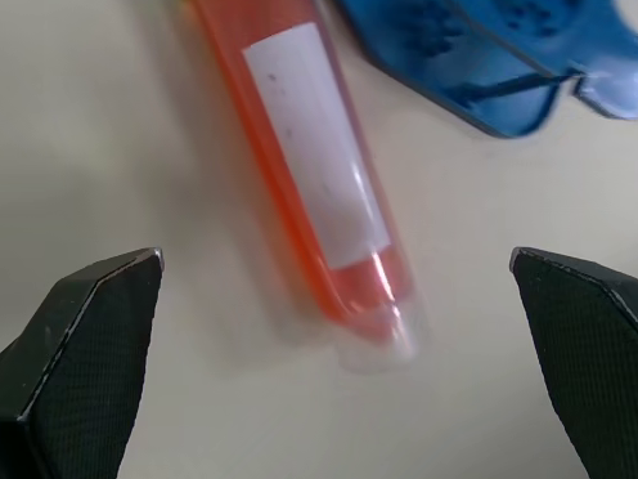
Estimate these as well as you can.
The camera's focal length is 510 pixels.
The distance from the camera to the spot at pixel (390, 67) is 5.7 in.
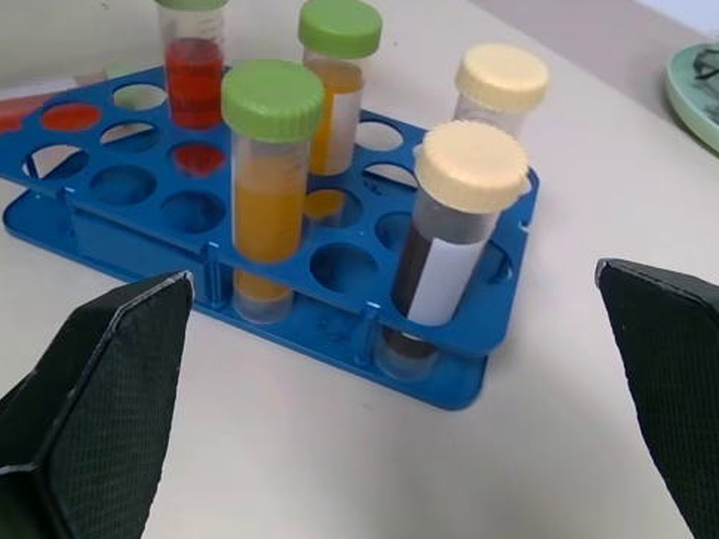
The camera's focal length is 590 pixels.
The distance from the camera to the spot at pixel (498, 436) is 9.6 in.
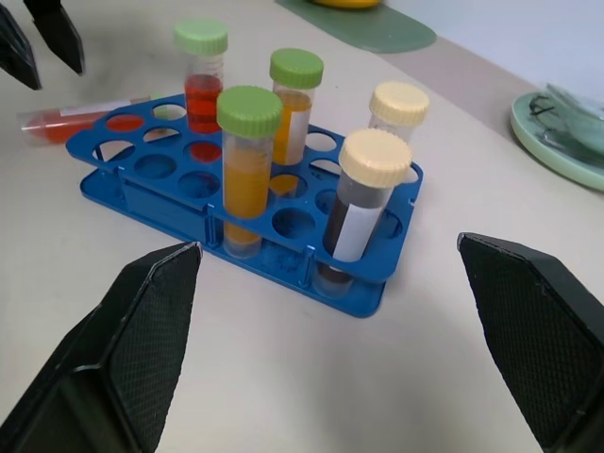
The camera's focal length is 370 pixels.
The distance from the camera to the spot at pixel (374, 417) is 7.9 in.
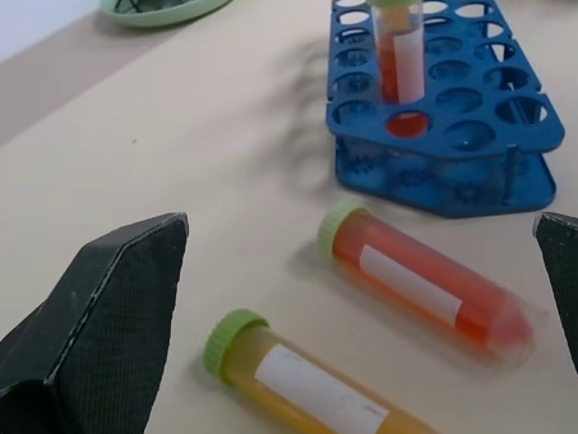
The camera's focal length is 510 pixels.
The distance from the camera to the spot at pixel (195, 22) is 22.2 in.
